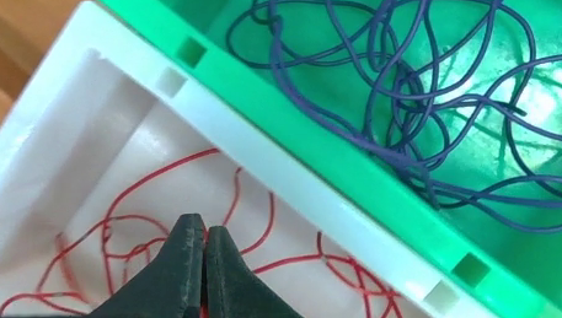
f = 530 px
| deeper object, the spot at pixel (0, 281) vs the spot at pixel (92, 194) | the spot at pixel (92, 194) |
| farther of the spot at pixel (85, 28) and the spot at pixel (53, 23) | the spot at pixel (53, 23) |
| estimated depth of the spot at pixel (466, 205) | 205 mm |
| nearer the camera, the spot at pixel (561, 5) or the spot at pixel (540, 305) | the spot at pixel (540, 305) |
